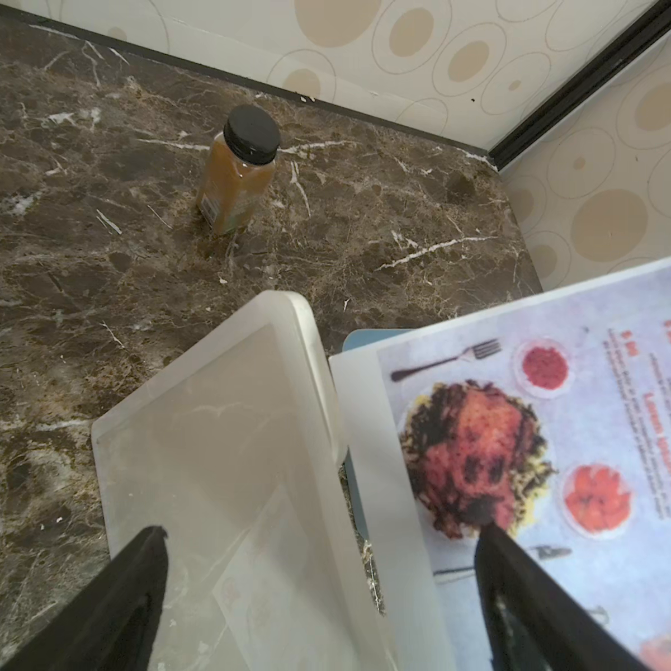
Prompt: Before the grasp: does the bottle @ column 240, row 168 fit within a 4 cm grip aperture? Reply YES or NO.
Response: NO

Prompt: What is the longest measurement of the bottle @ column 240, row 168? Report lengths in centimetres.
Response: My estimate is 10.9 cm.

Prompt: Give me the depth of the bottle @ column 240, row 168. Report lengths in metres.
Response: Its depth is about 0.296 m.

